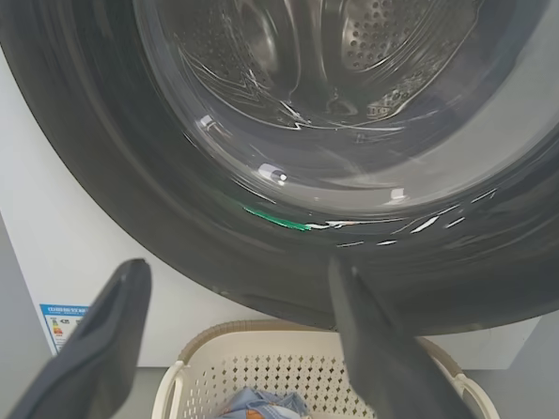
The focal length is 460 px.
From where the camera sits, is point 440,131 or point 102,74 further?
point 440,131

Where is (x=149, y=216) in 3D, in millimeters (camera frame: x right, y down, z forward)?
(-107, 6, 380)

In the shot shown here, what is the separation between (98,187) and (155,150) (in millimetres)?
55

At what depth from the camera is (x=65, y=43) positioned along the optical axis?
12.07 inches

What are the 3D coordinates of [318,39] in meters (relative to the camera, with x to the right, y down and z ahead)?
(0.033, -0.144, 0.393)

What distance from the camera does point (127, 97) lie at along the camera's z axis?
0.343 metres

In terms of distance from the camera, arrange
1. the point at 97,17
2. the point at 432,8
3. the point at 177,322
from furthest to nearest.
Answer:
the point at 177,322 > the point at 432,8 > the point at 97,17

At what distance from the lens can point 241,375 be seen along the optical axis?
1.737 feet

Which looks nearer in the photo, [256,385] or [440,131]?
[440,131]

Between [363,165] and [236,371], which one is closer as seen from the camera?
[363,165]

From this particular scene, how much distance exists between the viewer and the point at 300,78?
410 millimetres

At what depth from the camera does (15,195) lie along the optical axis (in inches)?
16.13

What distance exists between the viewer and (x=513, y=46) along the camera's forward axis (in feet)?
1.177

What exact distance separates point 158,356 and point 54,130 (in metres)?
0.323

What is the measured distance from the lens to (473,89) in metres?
0.389

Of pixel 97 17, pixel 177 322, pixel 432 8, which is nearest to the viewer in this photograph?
pixel 97 17

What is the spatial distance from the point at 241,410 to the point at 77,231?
0.259m

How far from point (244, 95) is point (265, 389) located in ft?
1.104

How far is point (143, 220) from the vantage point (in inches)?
14.95

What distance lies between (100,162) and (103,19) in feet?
0.353

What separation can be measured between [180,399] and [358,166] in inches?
10.75

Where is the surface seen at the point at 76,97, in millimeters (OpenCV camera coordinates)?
(-148, -82, 328)

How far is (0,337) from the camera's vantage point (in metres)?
0.603
